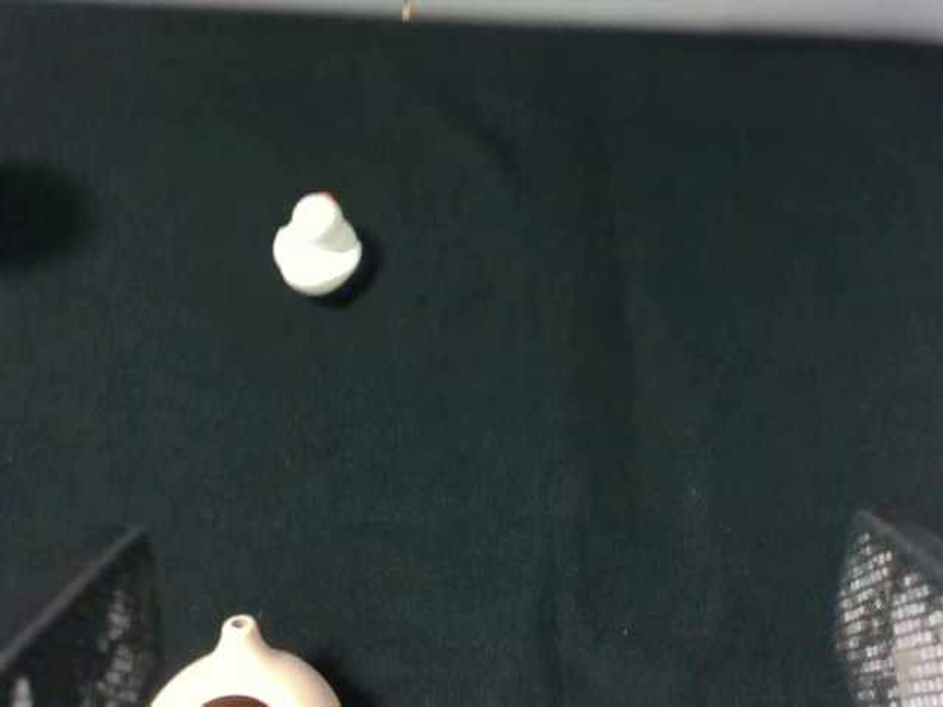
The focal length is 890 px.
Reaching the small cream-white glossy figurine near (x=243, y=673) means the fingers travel 9.0 cm left, 18.5 cm down and 19.0 cm forward.
